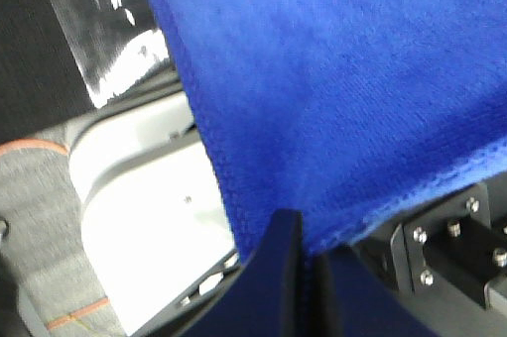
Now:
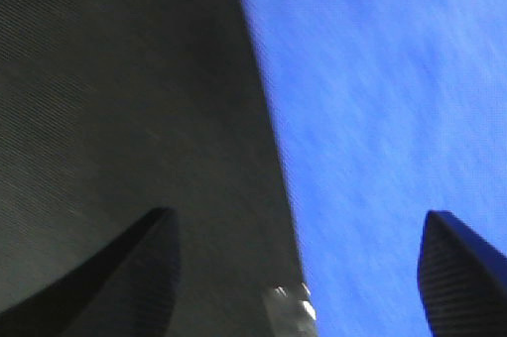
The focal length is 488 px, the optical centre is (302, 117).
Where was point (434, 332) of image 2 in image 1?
on the gripper
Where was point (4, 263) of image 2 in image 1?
out of view
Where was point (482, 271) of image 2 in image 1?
on the gripper
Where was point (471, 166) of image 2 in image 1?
out of view
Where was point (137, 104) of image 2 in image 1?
out of view
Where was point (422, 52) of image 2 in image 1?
out of view
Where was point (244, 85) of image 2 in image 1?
out of view
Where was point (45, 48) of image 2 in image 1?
out of view
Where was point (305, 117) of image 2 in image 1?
out of view
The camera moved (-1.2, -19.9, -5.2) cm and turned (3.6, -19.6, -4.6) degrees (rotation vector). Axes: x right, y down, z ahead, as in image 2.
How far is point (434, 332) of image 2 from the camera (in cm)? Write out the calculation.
In image 1: it moves with the camera, so can't triangulate
Estimated depth ≈ 11.2 cm
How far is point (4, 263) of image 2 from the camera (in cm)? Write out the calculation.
In image 1: out of view, so can't triangulate
Estimated depth ≈ 28.8 cm
